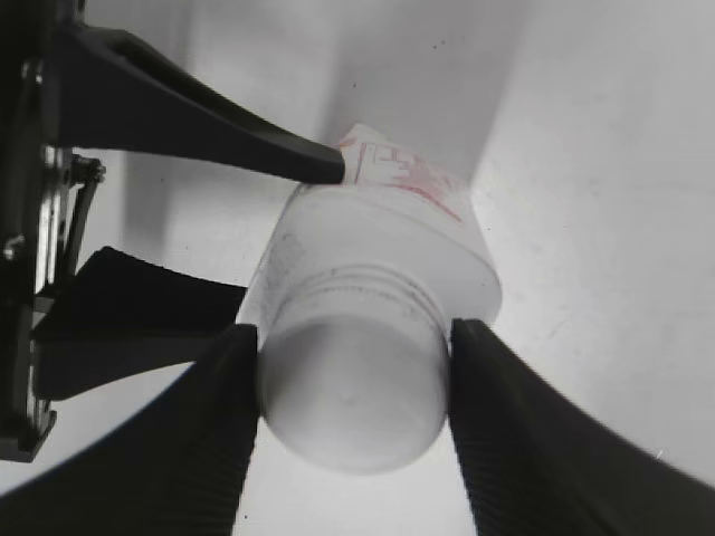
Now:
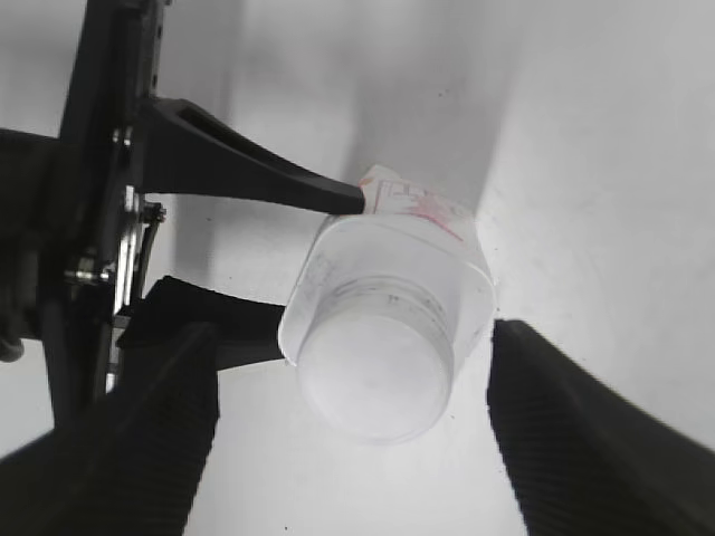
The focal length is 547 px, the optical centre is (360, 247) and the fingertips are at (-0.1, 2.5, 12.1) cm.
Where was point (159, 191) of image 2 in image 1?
[82, 145]
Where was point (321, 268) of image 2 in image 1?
[288, 251]
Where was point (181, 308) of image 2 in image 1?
[120, 289]
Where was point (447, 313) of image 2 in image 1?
[443, 312]
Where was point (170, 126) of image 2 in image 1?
[97, 62]
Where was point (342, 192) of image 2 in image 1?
[317, 156]
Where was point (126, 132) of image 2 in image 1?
[38, 66]
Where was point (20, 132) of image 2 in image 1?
out of view
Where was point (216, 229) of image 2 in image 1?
[172, 190]
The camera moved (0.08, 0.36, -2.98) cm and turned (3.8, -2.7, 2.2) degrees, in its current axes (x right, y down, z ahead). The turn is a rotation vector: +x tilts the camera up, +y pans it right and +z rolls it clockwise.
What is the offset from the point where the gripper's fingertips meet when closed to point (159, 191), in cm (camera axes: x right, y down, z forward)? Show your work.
Same point in image 1: (82, 145)
Lens distortion: small
Without the rotation = (82, 145) rotated by (-3.8, 2.7, -2.2) degrees = (113, 194)
Parallax in x = 113 − 159 = -46 px
Pixels from centre = 113 − 360 = -247 px
Depth = (focal length × move right − pixels from centre × move ahead) ÷ parallax = (547 × 0.08 − (-247) × (-2.98)) ÷ (-46) = (43.76 − 736.06) ÷ (-46) = -692.3 ÷ (-46) = 15.0 cm
Right of the camera = (x − centre x) × depth ÷ focal length = (159 − 360) × 15.0 ÷ 547 = -5.5 cm
Down from the camera = (y − centre y) × depth ÷ focal length = (191 − 247) × 15.0 ÷ 547 = -1.5 cm
Offset = (right, down, depth) − fingertips = (-5.5, -1.5, 15.0) − (-0.1, 2.5, 12.1) = (-5.4, -4.0, 2.9) cm
Would the fingertips close on that exact spot? no
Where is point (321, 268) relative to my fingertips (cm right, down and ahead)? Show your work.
Same point in image 1: (288, 251)
Lens distortion: small
Without the rotation = (288, 251) rotated by (-3.8, 2.7, -2.2) degrees = (315, 290)
Parallax in y = 290 − 268 = 22 px
Pixels from centre = 290 − 247 = 43 px
Depth = (focal length × move down − pixels from centre × move ahead) ÷ parallax = (547 × 0.36 − 43 × (-2.98)) ÷ 22 = (196.92 − (-128.14)) ÷ 22 = 325.06 ÷ 22 = 14.8 cm
Right of the camera = (x − centre x) × depth ÷ focal length = (321 − 360) × 14.8 ÷ 547 = -1.1 cm
Down from the camera = (y − centre y) × depth ÷ focal length = (268 − 247) × 14.8 ÷ 547 = 0.6 cm
Offset = (right, down, depth) − fingertips = (-1.1, 0.6, 14.8) − (-0.1, 2.5, 12.1) = (-1.0, -1.9, 2.7) cm
Would the fingertips close on that exact spot? no
